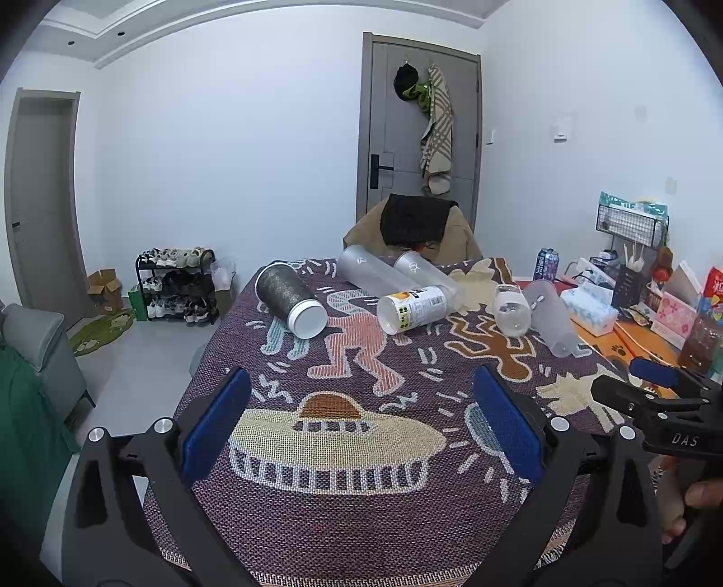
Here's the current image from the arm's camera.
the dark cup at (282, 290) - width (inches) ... 2.8
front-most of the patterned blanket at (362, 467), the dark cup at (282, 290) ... patterned blanket
